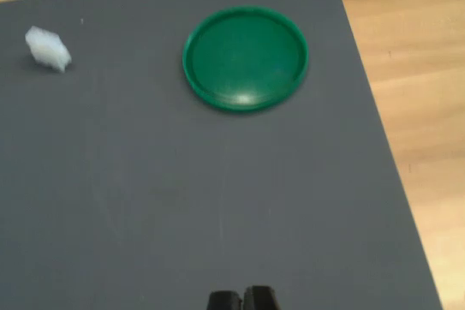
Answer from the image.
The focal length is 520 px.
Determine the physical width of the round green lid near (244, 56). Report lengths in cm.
8.8 cm
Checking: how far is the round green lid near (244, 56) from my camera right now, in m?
0.373 m
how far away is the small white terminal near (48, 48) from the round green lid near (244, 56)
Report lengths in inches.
5.4 in
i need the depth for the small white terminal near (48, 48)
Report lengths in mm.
366 mm
